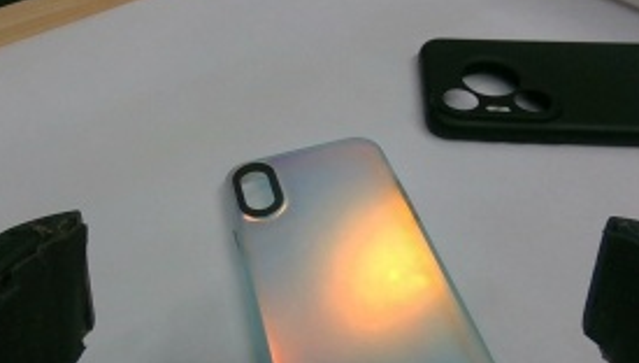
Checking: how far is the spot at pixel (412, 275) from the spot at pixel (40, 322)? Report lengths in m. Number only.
0.149

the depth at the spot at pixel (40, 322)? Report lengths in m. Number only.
0.069

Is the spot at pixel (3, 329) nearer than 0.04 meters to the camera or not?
no

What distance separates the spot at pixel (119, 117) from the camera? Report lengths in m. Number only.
0.270

